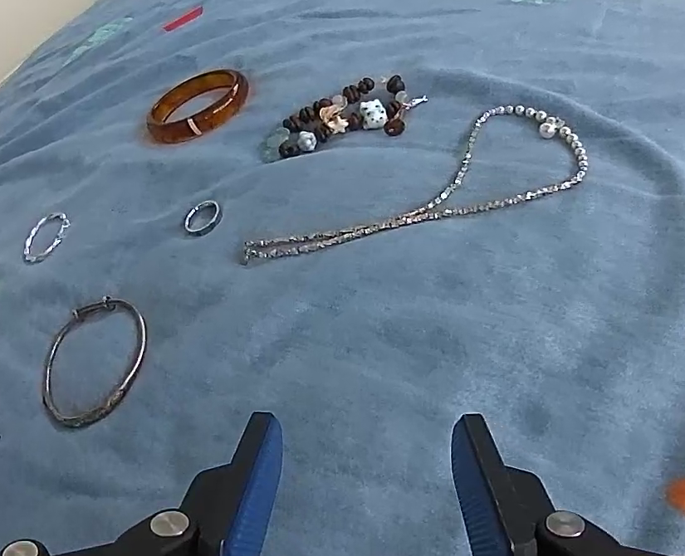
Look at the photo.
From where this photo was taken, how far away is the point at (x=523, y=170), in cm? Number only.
21.5
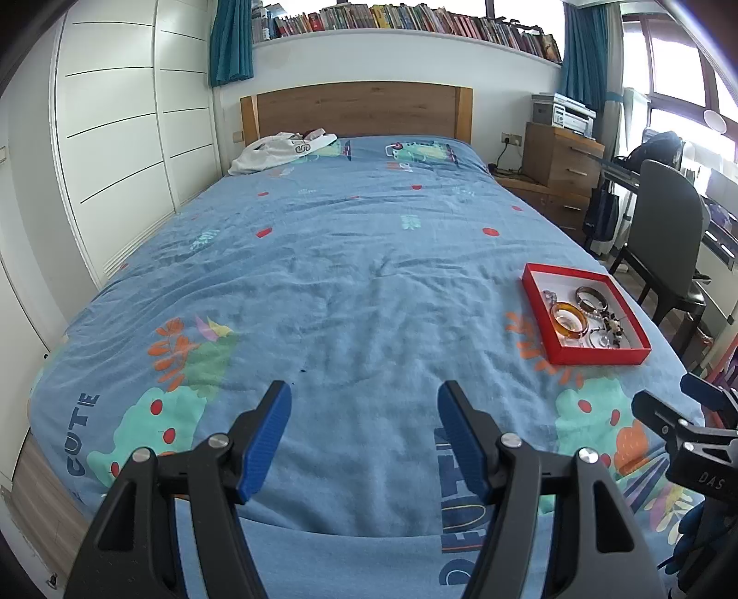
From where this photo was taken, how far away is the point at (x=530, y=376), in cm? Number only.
31.0
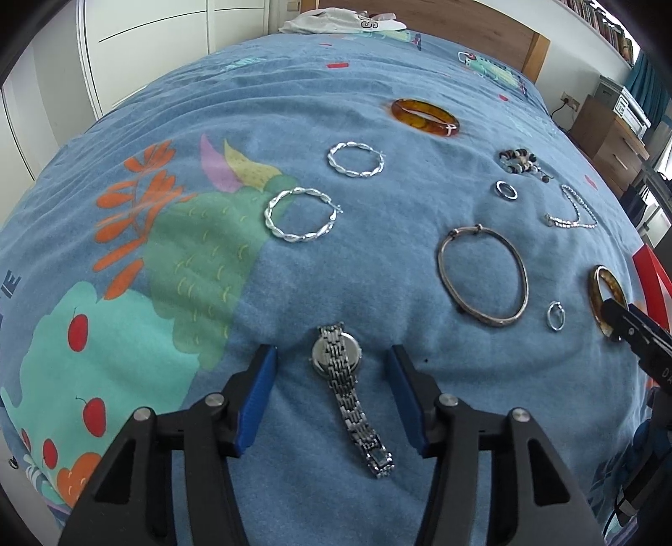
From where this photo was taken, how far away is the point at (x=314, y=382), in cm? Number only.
10.0
